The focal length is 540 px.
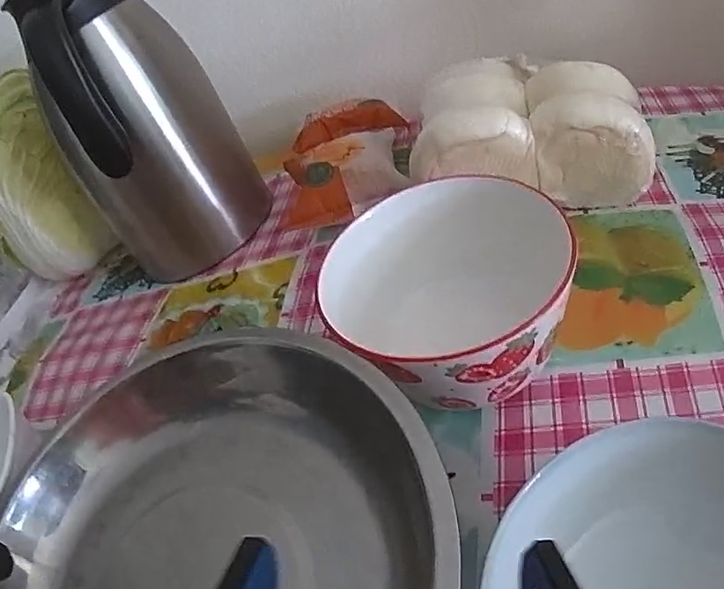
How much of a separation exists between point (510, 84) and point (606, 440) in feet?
0.841

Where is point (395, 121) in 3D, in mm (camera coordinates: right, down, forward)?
(25, -140, 419)

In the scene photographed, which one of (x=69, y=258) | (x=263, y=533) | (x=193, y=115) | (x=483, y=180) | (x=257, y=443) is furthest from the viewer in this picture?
(x=69, y=258)

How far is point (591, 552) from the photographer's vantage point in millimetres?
154

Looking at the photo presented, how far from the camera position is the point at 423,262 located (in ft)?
0.938

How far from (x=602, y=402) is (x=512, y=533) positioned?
0.102 m

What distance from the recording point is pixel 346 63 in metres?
0.485

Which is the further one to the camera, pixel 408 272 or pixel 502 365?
pixel 408 272

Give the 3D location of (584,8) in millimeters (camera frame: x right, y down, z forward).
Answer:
(189, -268, 411)

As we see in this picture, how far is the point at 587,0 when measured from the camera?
405 mm

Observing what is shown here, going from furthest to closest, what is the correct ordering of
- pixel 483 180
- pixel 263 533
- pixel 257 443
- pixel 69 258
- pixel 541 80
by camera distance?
1. pixel 69 258
2. pixel 541 80
3. pixel 483 180
4. pixel 257 443
5. pixel 263 533

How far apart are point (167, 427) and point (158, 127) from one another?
0.696ft

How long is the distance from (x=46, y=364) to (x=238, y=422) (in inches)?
10.68

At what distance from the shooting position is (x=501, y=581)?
13.6 cm

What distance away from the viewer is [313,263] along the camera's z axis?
1.183 ft

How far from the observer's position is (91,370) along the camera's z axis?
1.211 feet

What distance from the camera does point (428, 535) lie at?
152 mm

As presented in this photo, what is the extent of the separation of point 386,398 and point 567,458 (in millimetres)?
66

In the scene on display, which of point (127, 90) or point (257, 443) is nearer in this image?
point (257, 443)

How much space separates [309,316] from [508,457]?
15.3 centimetres

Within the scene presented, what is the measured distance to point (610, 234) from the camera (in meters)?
0.291

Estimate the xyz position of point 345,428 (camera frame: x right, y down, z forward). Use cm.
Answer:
(-0.6, 5.1, 20.5)

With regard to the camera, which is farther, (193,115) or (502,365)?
(193,115)
